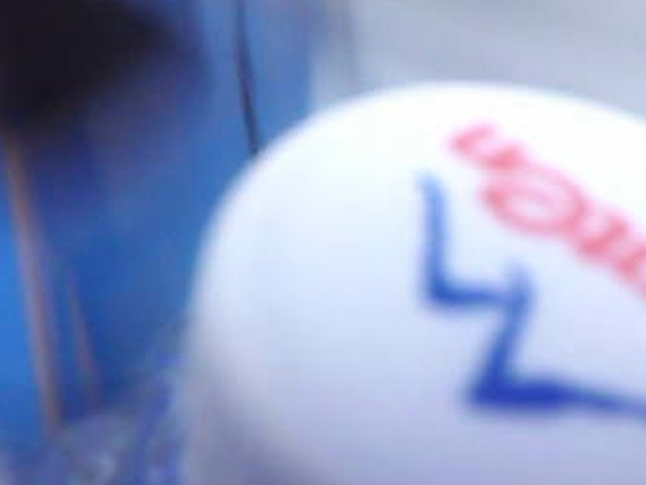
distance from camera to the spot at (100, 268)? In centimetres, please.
The spot at (100, 268) is at a depth of 28.2 centimetres.
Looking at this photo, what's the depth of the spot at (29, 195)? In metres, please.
From where the picture was taken, the spot at (29, 195) is about 0.250 metres away.
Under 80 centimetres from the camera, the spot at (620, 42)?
yes
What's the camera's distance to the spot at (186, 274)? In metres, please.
From the lens, the spot at (186, 274) is about 0.331 metres away.
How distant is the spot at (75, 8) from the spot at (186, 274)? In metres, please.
The actual distance between the spot at (186, 274) and the spot at (75, 8) is close to 0.099 metres.
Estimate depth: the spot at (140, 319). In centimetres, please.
From the lens, the spot at (140, 319) is about 31.0 centimetres away.
